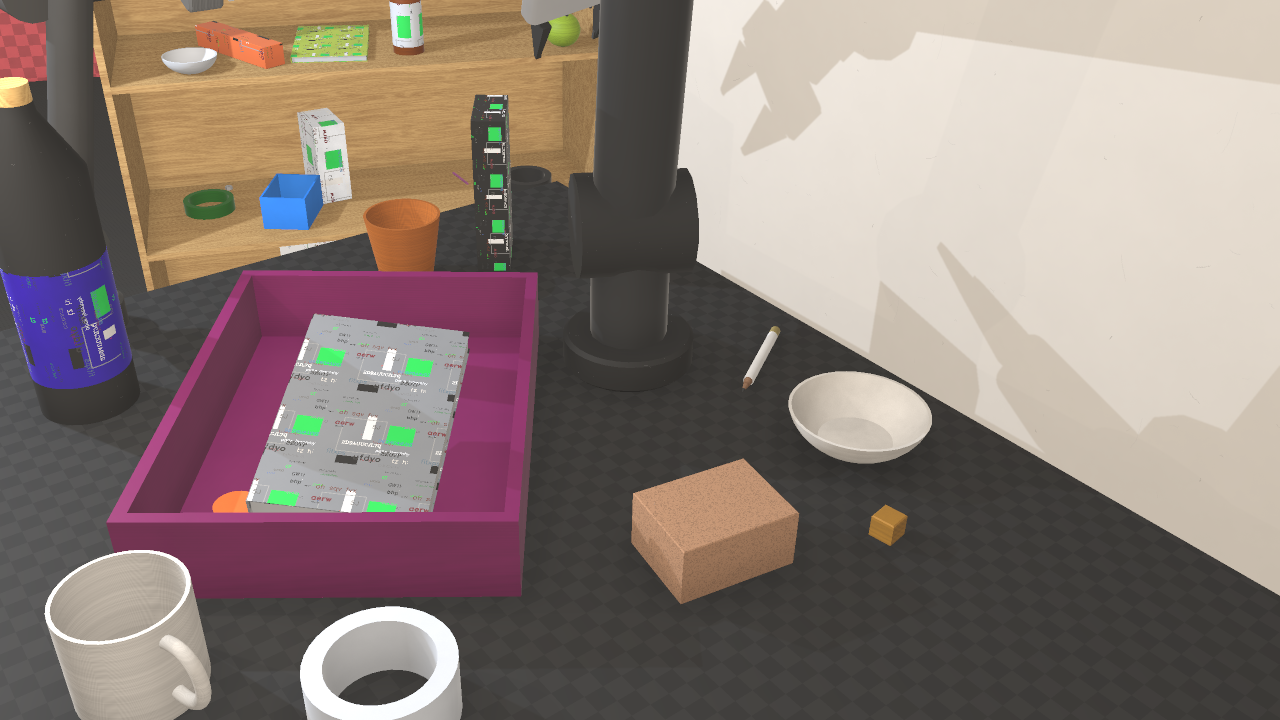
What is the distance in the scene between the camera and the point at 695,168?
1.677 meters

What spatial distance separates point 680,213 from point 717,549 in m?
0.342

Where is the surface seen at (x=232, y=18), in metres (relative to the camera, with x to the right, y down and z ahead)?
(-0.800, -0.671, 2.280)

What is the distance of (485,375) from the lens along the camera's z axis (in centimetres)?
116.4

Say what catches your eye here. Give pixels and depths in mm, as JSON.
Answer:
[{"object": "pen", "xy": [760, 357], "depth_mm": 1195}, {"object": "mug", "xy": [137, 660], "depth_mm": 751}]

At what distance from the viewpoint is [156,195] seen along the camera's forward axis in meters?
2.373

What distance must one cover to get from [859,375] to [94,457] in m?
0.708

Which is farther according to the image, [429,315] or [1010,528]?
[429,315]

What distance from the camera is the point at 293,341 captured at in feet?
3.967

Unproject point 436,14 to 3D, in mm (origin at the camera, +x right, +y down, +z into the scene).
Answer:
(-421, -715, 2403)

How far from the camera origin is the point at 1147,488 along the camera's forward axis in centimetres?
123.8

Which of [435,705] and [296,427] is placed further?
[296,427]

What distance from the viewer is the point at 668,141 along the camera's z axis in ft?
3.383

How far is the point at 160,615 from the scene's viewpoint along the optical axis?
84.0 cm

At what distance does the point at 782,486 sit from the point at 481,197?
51.2 centimetres

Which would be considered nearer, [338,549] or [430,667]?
[430,667]

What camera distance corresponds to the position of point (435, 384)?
1.005m

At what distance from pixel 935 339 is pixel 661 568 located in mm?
632
